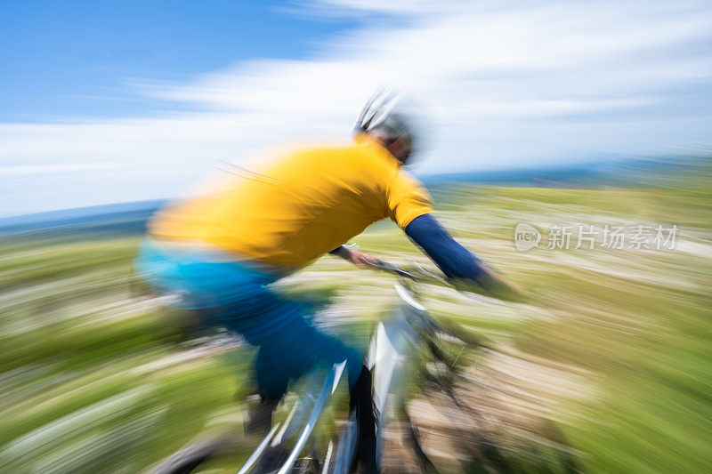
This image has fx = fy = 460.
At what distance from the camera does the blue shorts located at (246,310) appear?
About 44.1in from the camera.
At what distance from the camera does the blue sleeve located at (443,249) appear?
About 40.3in from the camera.
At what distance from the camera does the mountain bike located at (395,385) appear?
About 49.5in from the camera.
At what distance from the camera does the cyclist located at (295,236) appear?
About 42.0in from the camera.
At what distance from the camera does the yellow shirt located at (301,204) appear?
About 41.5in from the camera.
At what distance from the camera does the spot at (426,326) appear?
About 51.5in from the camera.
